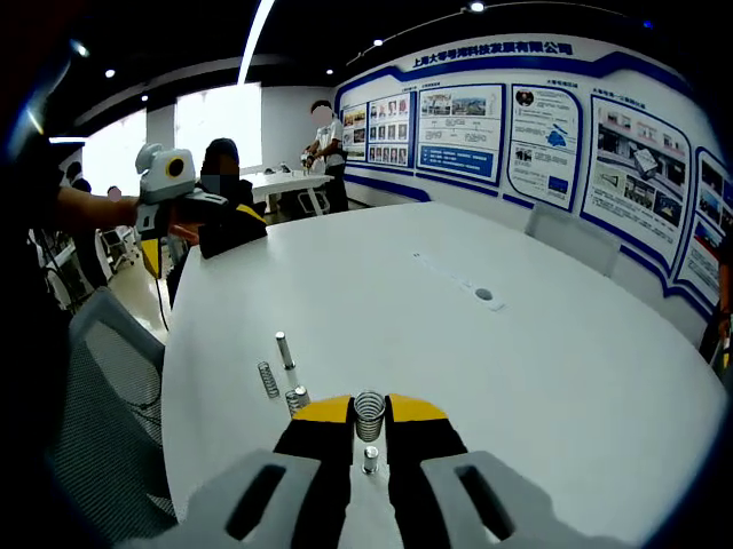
depth of the spot at <436, 142> - 236.6cm
the spot at <362, 280> camera distance - 49.9cm
the spot at <323, 161> depth - 252.3cm
the spot at <225, 302> z distance from camera - 42.0cm
farthest of the spot at <250, 209> and the spot at <425, 357> - The spot at <425, 357>
the spot at <337, 321> z distance from camera - 38.6cm
direct distance the spot at <337, 321>–the spot at <323, 161> - 264.6cm
